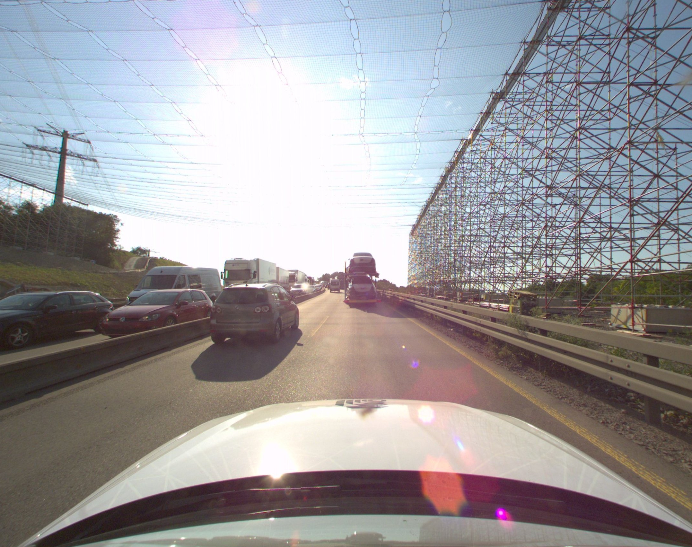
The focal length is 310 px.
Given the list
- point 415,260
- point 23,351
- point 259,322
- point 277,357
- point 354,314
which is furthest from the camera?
point 415,260

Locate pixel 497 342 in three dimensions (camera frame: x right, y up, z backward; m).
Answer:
(3.33, -1.49, -6.65)

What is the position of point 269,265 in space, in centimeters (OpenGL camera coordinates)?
(-781, 77, -3239)

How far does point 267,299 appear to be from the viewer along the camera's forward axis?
7788 mm

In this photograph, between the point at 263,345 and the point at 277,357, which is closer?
the point at 277,357

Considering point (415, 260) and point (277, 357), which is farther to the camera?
point (415, 260)

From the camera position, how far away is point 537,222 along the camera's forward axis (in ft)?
73.6

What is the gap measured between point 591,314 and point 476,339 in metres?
14.6

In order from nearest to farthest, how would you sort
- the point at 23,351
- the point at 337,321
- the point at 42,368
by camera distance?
the point at 42,368 < the point at 23,351 < the point at 337,321

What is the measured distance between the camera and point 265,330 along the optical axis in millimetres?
7437

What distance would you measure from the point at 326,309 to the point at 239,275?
1272cm

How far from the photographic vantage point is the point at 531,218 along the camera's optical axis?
22683 millimetres

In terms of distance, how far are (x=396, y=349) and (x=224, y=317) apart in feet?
13.2

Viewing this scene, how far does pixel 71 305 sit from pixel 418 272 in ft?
193

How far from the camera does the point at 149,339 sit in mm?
7338

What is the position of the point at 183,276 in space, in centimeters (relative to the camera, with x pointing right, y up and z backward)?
(-848, -16, -1664)

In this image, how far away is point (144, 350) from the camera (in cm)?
700

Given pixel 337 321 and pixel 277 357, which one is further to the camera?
pixel 337 321

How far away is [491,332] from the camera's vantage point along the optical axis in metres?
6.56

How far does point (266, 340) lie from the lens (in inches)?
293

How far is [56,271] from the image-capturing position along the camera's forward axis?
263 ft

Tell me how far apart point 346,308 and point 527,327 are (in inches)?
591

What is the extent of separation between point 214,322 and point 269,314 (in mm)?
1245
